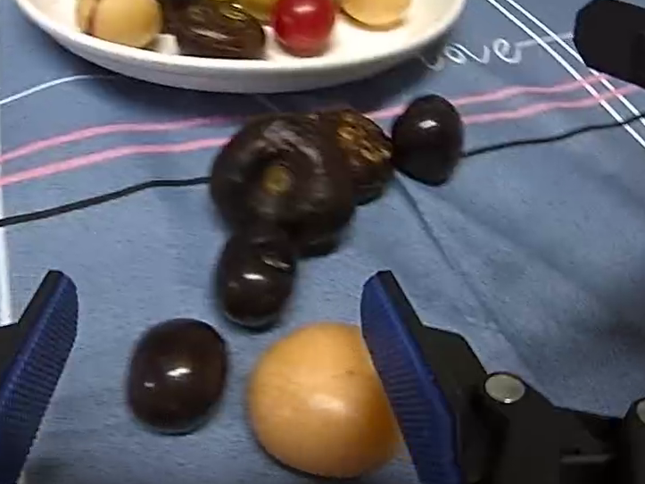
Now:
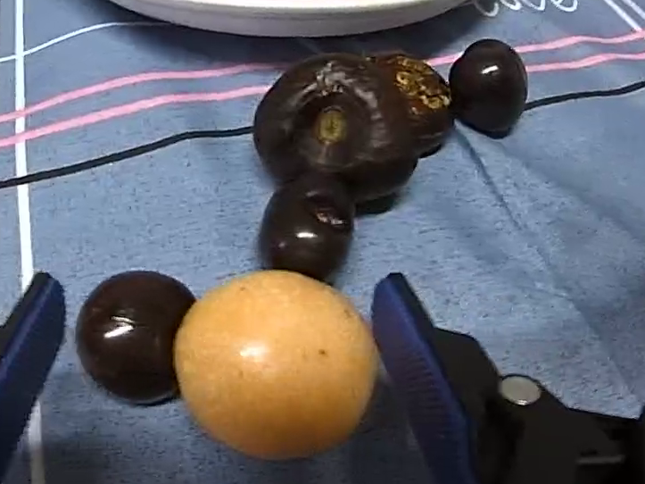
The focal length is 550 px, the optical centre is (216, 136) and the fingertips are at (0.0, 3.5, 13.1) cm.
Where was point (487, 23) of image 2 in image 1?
[431, 76]
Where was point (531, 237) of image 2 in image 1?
[464, 276]
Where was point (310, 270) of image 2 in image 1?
[257, 308]
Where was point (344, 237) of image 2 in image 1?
[289, 278]
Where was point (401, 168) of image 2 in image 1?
[340, 216]
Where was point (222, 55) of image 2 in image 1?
[182, 109]
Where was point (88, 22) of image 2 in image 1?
[59, 75]
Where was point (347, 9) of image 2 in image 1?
[297, 68]
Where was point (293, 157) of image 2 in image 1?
[243, 207]
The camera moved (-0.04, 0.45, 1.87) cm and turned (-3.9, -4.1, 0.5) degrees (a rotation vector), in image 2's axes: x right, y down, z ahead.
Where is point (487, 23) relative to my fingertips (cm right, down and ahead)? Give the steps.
Match in image 1: (431, 76)
Lens distortion: too large to triangulate
Depth by eye ≈ 22.7 cm
Right of the camera ≈ 12.4 cm
Down from the camera ≈ -5.2 cm
Offset = (right, down, depth) - fingertips = (12.4, -5.2, 22.7) - (0.0, 3.5, 13.1) = (12.4, -8.7, 9.6) cm
Would closing now pinch that exact spot? no
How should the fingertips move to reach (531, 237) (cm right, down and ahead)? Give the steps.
Match in image 1: (464, 276)
Lens distortion: too large to triangulate
Depth by eye ≈ 14.9 cm
Right of the camera ≈ 9.8 cm
Down from the camera ≈ 3.1 cm
Offset = (right, down, depth) - fingertips = (9.8, 3.1, 14.9) - (0.0, 3.5, 13.1) = (9.8, -0.4, 1.8) cm
Would closing now pinch that exact spot? no
